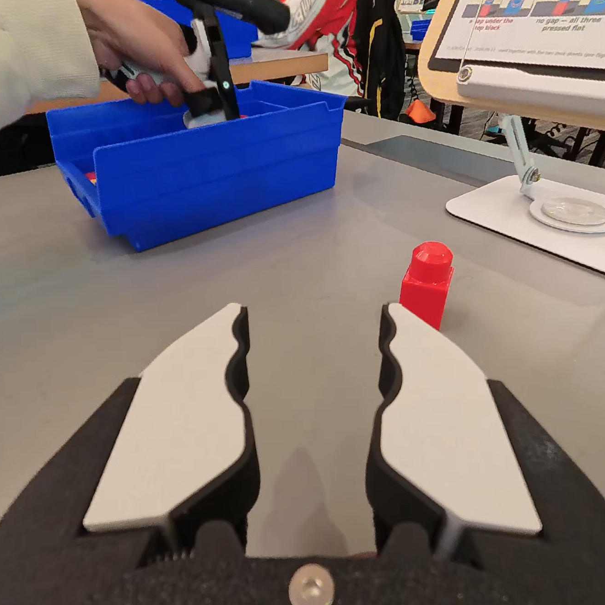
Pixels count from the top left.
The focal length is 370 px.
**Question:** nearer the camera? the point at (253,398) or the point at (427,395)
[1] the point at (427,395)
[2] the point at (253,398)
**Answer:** [1]

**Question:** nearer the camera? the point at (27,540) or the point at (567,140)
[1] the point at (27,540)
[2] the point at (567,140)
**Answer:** [1]

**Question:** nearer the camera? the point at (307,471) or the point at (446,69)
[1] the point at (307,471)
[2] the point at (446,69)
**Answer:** [1]

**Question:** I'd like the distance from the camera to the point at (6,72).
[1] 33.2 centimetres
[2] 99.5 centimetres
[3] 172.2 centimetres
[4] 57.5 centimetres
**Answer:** [1]

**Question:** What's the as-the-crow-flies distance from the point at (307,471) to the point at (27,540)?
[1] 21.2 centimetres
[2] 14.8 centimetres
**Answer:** [2]

